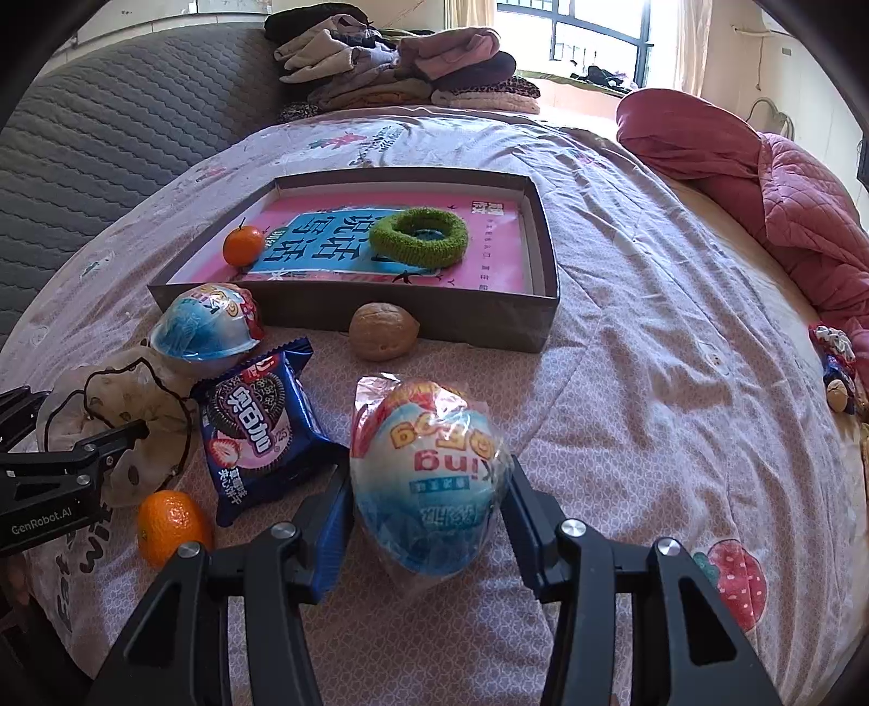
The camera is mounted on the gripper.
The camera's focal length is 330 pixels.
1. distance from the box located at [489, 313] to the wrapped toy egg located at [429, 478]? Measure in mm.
104 mm
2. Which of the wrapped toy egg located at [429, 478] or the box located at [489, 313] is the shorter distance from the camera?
the wrapped toy egg
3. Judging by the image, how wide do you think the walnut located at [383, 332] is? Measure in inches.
1.4 in
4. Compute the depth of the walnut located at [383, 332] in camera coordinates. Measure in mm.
157 mm
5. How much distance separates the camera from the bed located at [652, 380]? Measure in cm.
16.0 cm
